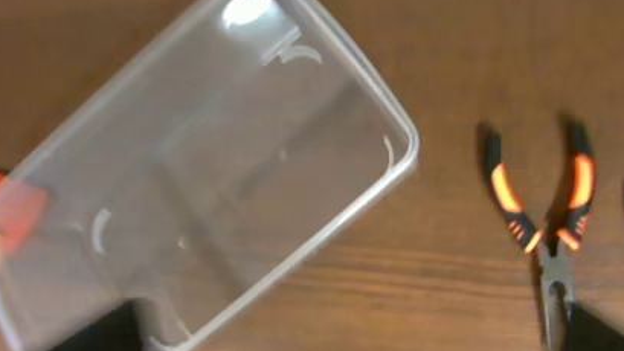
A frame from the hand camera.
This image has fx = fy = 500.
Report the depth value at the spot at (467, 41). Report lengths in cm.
39.0 cm.
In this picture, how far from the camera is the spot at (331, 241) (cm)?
40.9 cm.
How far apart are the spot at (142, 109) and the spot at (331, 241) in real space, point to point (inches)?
8.8 in.
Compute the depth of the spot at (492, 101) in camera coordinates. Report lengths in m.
0.379 m.
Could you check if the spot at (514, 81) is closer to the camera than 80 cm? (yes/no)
Yes.
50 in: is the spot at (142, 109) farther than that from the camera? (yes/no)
No.
